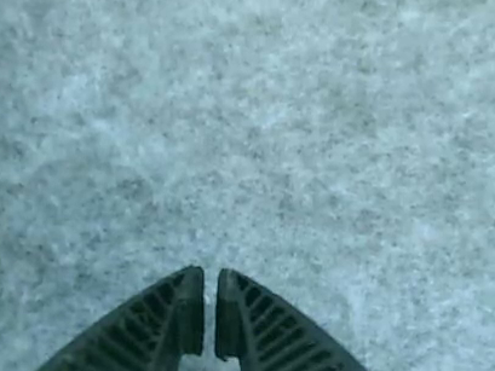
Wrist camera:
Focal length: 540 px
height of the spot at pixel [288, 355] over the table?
Its height is 3.6 cm.
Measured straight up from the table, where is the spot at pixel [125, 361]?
Its height is 3.8 cm.
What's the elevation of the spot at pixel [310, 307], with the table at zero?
Its height is 0.0 cm.
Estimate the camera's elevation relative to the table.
It's 13.5 cm up.
